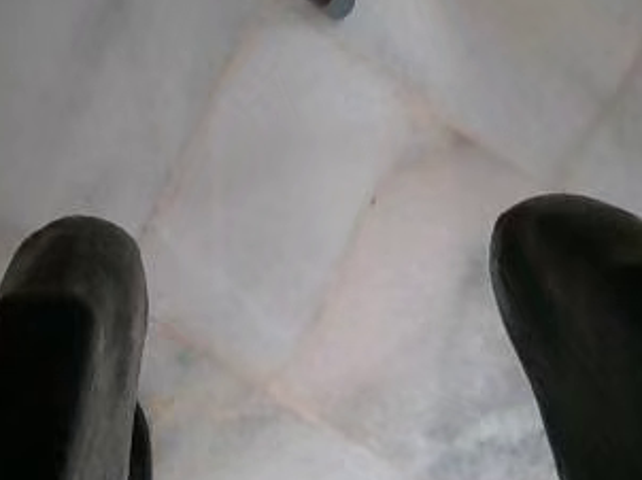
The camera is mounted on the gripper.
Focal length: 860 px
How much distance lies between pixel (485, 111) and pixel (600, 275), point to point in mm?
=> The real-world distance between pixel (485, 111) and pixel (600, 275) is approximately 641 millimeters.
How much distance lies between pixel (460, 334) and pixel (39, 334), point to point in mm?
=> The real-world distance between pixel (460, 334) and pixel (39, 334) is approximately 640 millimeters.
How much distance lies between pixel (186, 374) and pixel (147, 474), point to point in mm?
=> The real-world distance between pixel (186, 374) and pixel (147, 474) is approximately 80 millimeters.
Give the depth of pixel (247, 436) relative to the camera. I need it in mm.
=> Pixel (247, 436) lies at roughly 660 millimeters from the camera.
What's nearer the camera in this picture, pixel (39, 334) or pixel (186, 374)?
=> From the camera's viewpoint, the closer of pixel (39, 334) and pixel (186, 374) is pixel (39, 334).
